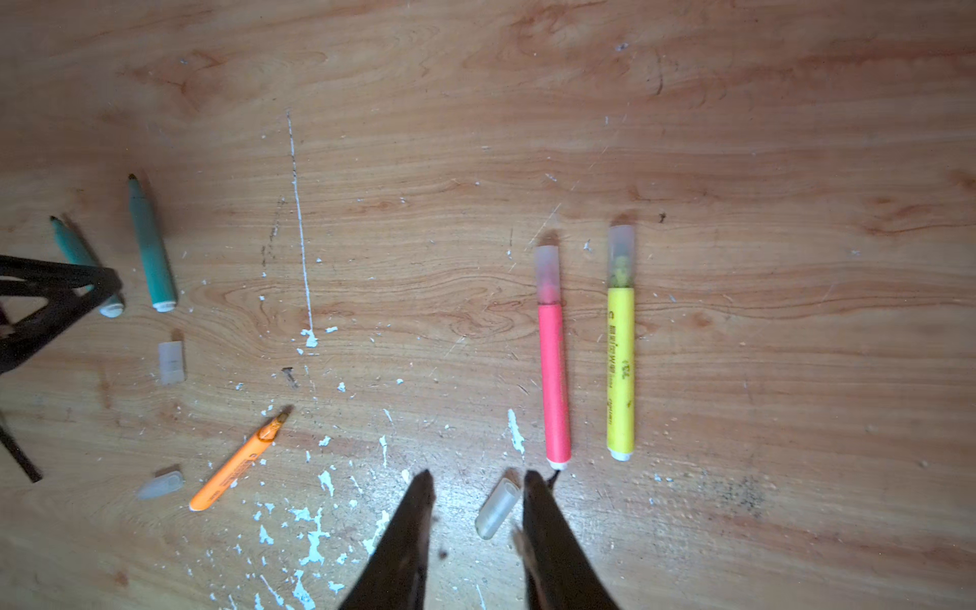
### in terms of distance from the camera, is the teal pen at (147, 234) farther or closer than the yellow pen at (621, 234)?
farther

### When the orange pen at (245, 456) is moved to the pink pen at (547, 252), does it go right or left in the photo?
right

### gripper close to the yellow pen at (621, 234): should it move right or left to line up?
right

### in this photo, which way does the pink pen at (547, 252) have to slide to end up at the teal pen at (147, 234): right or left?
left

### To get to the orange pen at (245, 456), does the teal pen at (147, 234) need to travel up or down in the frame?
down

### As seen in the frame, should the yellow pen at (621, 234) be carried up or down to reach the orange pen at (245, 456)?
down

